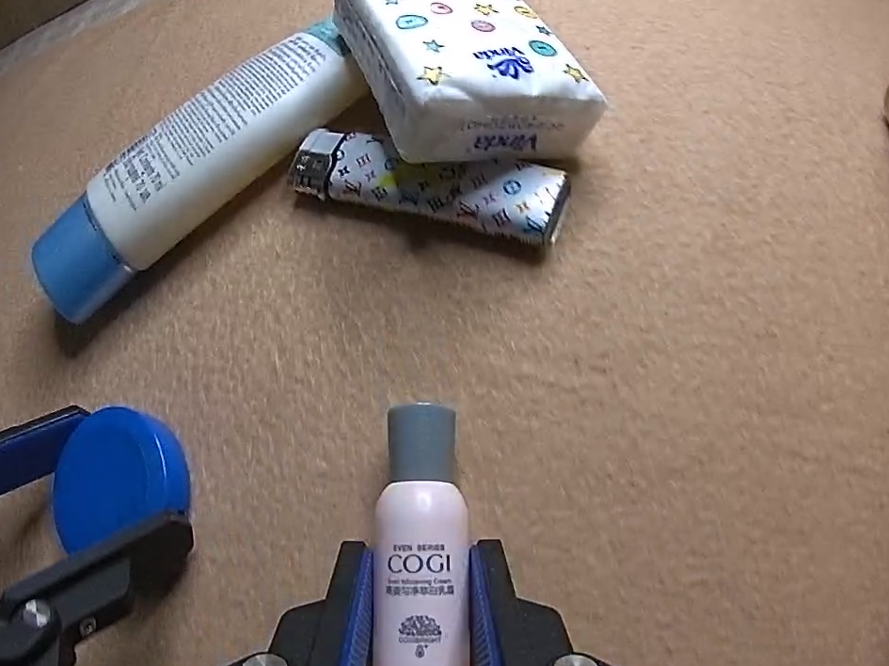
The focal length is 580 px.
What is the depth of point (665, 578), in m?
0.116
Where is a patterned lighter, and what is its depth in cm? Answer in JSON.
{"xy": [436, 190], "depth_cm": 14.4}
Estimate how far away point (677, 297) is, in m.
0.131
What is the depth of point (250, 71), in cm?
15.8
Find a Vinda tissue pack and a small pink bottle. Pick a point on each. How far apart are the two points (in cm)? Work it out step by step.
Vinda tissue pack: at (468, 58), depth: about 11.8 cm
Small pink bottle: at (421, 604), depth: about 10.8 cm
Gap across the image: about 12.0 cm
Depth gap = 11.8 - 10.8 = 1.0 cm
Distance = sqrt(gap across the image^2 + depth gap^2) = sqrt(12.0^2 + 1.0^2) = 12.0 cm
